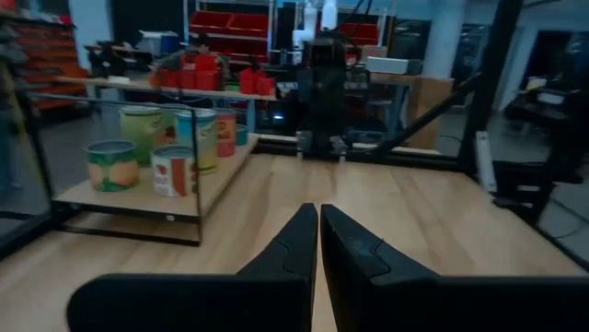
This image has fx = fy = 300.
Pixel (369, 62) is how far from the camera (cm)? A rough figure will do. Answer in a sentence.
From the viewpoint of this photo, pixel (369, 62) is 221 cm away.

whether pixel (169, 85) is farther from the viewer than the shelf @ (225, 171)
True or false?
true

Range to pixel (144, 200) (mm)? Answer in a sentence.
The z-distance from the camera to pixel (144, 200) is 403 mm.

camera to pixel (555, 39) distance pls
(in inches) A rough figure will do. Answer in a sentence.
Along the camera's viewing axis, pixel (555, 39) is 173 in out.

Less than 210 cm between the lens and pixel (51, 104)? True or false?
false

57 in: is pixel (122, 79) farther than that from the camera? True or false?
true

